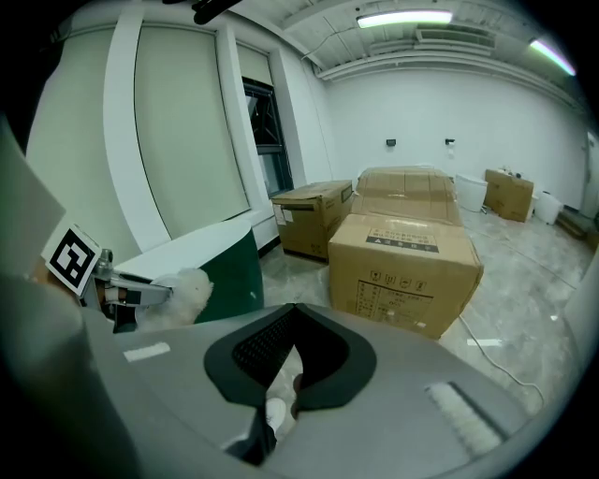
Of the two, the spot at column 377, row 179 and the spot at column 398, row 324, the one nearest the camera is the spot at column 398, row 324.
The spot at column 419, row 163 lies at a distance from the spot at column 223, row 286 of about 303.1 centimeters.
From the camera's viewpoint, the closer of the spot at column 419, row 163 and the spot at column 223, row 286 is the spot at column 223, row 286.
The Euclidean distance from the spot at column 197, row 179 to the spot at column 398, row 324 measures 152.6 centimeters.
